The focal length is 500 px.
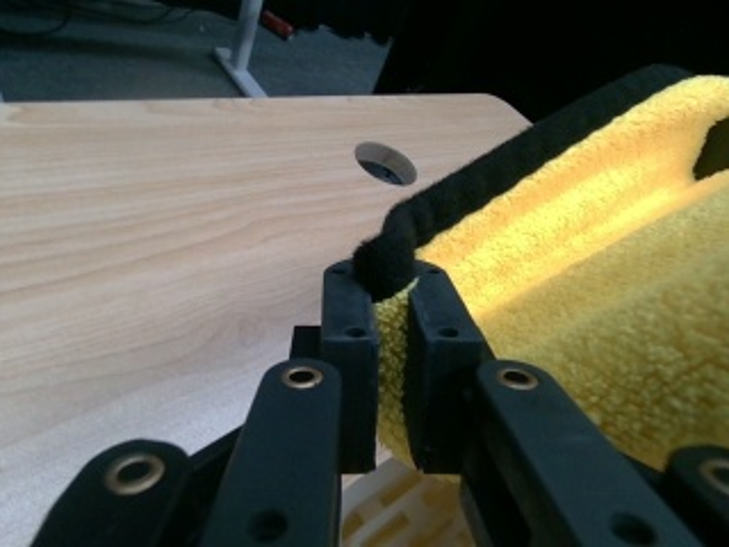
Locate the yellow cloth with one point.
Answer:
(636, 297)

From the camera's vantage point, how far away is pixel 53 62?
129.1cm

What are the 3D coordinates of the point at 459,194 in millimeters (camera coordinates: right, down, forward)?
(23, -19, 124)

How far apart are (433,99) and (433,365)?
44.9 cm

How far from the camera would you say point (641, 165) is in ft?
0.511

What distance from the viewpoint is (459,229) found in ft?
0.407

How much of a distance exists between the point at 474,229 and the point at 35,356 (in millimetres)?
162

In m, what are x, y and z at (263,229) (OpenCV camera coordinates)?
(-0.055, -0.024, 0.267)

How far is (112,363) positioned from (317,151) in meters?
0.206

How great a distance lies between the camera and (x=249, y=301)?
0.755 ft

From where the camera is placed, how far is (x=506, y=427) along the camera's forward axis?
0.063 meters

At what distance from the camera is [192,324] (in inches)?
8.25

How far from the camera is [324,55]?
6.743ft

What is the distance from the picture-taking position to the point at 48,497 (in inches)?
5.82

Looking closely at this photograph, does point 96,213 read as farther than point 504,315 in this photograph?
Yes

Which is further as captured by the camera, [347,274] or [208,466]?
[347,274]

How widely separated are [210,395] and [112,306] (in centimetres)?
5.7

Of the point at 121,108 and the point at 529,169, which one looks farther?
the point at 121,108
